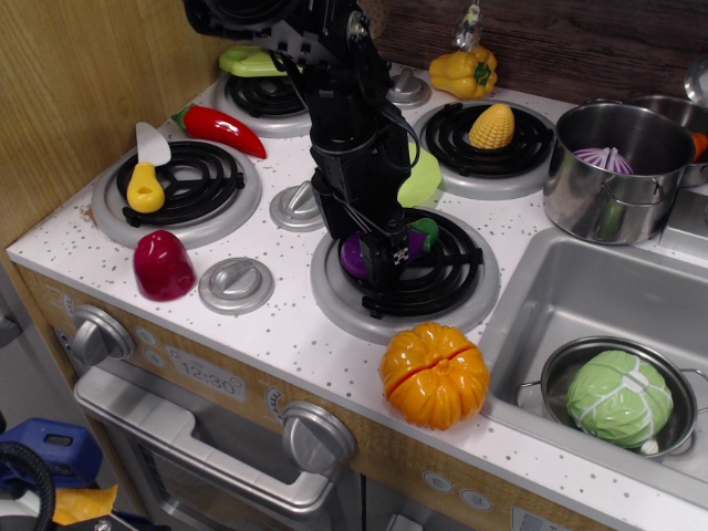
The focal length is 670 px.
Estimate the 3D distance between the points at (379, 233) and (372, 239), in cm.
0.6
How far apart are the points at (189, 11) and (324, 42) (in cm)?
6.0
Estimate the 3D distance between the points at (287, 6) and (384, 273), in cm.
22.0
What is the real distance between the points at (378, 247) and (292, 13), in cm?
16.6
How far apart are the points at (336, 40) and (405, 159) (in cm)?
11.4
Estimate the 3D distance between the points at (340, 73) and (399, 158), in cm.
7.0
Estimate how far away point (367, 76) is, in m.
0.355
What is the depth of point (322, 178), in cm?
45.4
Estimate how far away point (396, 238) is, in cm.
40.4
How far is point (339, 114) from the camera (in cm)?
37.0
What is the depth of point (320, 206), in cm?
47.0
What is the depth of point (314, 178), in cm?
45.6
